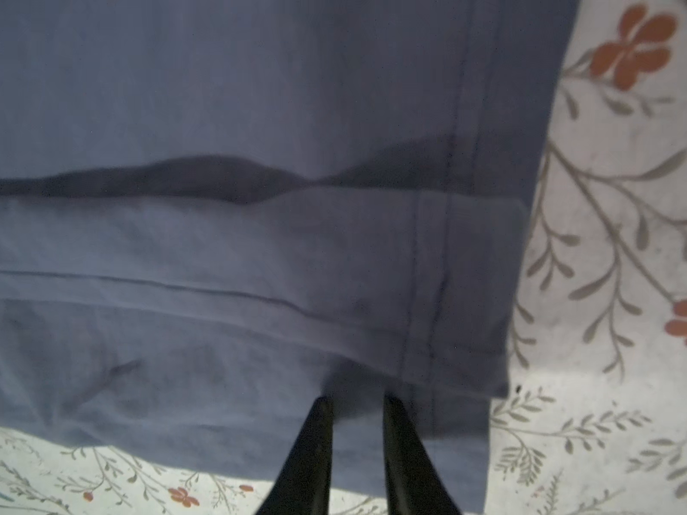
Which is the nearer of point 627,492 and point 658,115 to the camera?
point 658,115

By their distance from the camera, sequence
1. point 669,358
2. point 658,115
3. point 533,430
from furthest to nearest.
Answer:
point 533,430, point 669,358, point 658,115

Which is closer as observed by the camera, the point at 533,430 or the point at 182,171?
the point at 182,171

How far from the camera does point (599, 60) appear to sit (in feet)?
0.210

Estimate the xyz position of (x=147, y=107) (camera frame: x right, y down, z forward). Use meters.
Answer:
(-0.051, -0.037, 0.078)

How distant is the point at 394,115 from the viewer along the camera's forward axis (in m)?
0.071

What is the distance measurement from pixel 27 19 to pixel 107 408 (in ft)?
0.394

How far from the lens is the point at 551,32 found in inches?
2.47

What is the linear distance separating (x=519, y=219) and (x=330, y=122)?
5.8 centimetres

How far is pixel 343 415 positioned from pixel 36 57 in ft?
0.459

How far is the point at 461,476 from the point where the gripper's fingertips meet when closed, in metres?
0.060

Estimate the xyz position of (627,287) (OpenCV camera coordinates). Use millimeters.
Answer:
(85, 8, 81)

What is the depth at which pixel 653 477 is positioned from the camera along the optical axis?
0.105 meters

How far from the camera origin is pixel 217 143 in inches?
3.04

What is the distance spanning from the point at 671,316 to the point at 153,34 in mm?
160

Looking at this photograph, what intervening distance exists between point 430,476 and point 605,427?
0.086 m

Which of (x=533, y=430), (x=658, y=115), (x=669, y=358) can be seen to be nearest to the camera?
(x=658, y=115)

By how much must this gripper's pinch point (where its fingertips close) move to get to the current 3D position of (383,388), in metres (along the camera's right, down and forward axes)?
(0.010, -0.004, 0.011)

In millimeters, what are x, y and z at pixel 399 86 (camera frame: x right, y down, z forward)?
(14, -39, 69)

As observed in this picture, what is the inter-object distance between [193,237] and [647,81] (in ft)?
0.395

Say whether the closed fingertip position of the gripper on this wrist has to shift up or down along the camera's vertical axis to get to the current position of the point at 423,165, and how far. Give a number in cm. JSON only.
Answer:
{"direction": "up", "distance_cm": 7.2}

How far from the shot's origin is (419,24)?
0.064 meters

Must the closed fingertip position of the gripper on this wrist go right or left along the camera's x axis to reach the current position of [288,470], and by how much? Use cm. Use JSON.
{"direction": "left", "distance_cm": 1.8}

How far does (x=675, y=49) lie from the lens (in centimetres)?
6.1

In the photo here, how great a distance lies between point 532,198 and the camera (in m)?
0.076

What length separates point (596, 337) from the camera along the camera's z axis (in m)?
0.089
